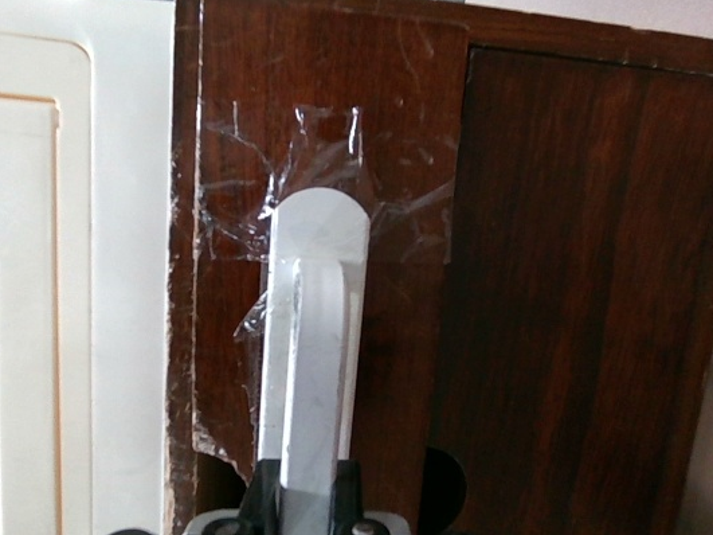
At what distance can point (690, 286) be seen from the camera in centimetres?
19.8

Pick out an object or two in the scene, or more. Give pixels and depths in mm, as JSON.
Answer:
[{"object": "white handle", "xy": [312, 356], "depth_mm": 133}]

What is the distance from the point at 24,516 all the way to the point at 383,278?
0.17 meters

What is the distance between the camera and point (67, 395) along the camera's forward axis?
188 millimetres

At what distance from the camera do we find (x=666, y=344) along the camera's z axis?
200 millimetres

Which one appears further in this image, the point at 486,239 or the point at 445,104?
the point at 486,239

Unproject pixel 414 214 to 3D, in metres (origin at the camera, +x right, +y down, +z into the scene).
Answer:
(0.018, -0.017, 0.166)

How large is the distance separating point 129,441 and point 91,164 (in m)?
0.10

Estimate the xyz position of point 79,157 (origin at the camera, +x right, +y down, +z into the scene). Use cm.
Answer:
(-9.5, -3.8, 17.7)

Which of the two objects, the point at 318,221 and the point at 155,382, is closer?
the point at 318,221

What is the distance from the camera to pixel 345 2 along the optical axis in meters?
0.16

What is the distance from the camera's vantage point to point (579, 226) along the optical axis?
18.9 centimetres

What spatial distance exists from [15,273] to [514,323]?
0.592 ft

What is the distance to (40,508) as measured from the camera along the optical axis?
0.632 feet

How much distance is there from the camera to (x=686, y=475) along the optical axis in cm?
21.3

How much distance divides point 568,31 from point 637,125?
0.132 feet

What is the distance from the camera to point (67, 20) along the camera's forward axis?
0.17 m
